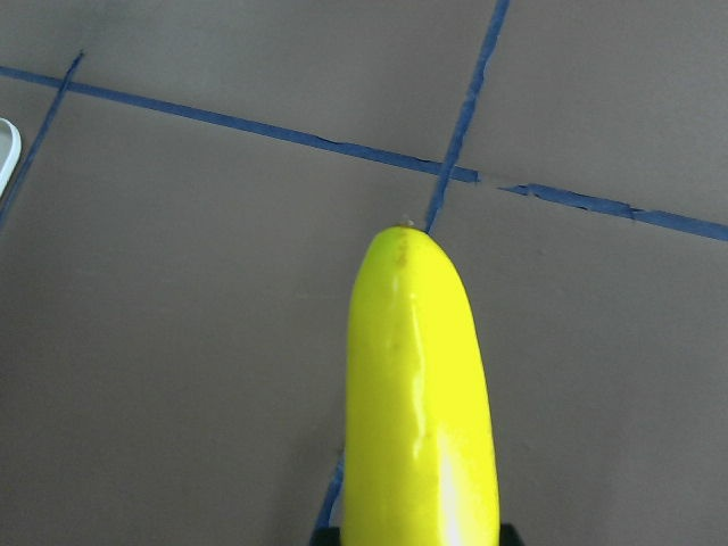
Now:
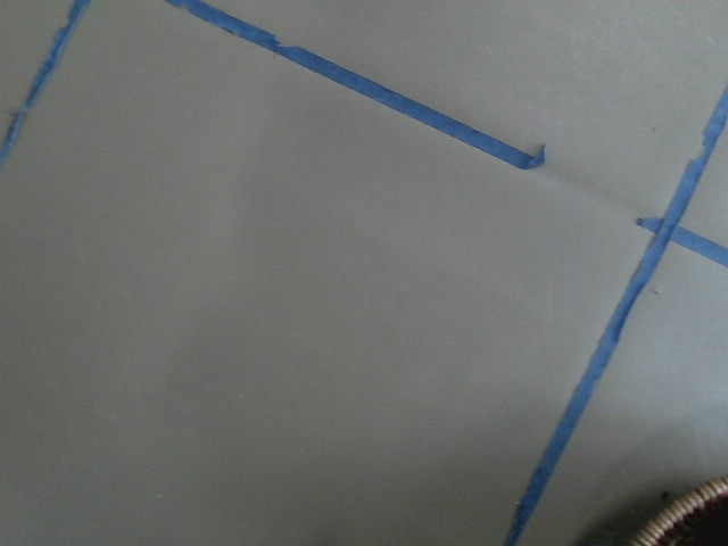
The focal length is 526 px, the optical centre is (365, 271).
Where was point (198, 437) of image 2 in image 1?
out of view
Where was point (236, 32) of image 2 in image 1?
[589, 208]
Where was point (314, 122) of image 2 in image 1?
[693, 279]
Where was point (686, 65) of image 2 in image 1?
out of view
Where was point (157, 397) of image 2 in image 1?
out of view
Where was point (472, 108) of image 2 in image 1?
out of view
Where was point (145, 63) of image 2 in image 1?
[505, 249]
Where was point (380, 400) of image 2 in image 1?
out of view
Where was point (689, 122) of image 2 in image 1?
out of view
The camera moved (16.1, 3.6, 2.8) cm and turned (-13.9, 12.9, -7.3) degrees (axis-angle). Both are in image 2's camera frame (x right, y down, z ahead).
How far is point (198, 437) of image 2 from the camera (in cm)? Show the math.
Same point in image 1: out of view, so can't triangulate
Estimated depth: about 32.9 cm
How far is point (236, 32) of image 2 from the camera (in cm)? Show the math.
Same point in image 1: (589, 208)
Lens distortion: small
Without the rotation = (589, 208) rotated by (13.9, -12.9, 7.3) degrees = (481, 103)
Shift in x = 481 - 236 = 245 px
Pixels from centre = 481 - 365 = 116 px
Depth = (focal length * move right - pixels from centre * move ahead) / shift = (526 * 16.1 - 116 * 2.8) / 245 = (8468.6 - 324.8) / 245 = 8143.8 / 245 = 33.2 cm
